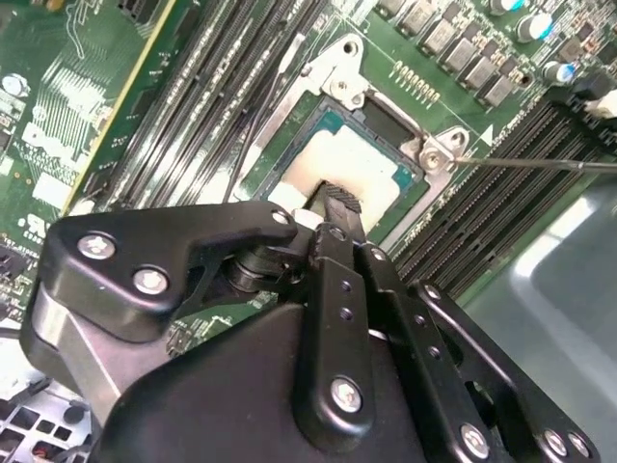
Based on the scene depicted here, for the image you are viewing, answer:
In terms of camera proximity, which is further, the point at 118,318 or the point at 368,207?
the point at 368,207

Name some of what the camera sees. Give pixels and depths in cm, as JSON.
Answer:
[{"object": "cpu", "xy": [359, 163], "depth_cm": 15.0}, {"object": "motherboard socket", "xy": [339, 96], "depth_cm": 14.3}]

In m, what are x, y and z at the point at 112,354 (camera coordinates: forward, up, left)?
(0.065, -0.022, 0.033)

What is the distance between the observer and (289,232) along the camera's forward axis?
0.116 m

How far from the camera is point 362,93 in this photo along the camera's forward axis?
144mm

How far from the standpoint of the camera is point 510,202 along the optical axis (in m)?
0.166

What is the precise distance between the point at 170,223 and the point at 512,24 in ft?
0.457

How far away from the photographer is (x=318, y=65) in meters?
0.141

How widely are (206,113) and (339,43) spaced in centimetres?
5.6

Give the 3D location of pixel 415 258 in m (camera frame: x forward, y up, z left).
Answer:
(0.176, -0.014, -0.050)

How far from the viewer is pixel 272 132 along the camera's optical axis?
0.495 feet

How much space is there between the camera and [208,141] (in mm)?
150

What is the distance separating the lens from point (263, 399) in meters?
0.064

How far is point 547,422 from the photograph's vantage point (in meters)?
0.090

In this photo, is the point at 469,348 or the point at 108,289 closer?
the point at 108,289

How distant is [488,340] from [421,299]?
22mm

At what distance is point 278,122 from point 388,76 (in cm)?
4.6

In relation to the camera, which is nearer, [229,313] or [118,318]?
[118,318]
